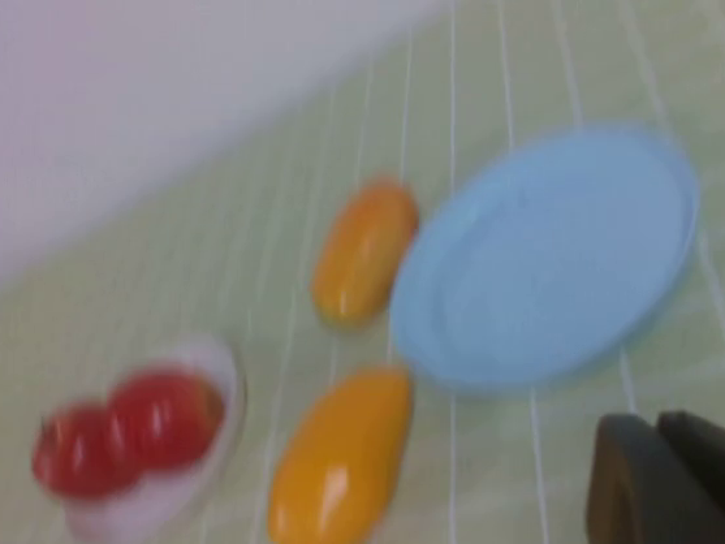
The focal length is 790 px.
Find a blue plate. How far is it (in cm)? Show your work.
Position in the image: (546, 262)
Endpoints: (414, 366), (682, 152)
Span in pixels = √((682 - 414)² + (366 - 152)²) = 343 px
Real span ≈ 19.4 cm
Distance = focal length × real span / span in pixels = 790 × 19.4 / 343 = 44.7 cm
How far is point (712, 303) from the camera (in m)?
0.382
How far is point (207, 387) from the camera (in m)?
0.586
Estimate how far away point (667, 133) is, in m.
0.474
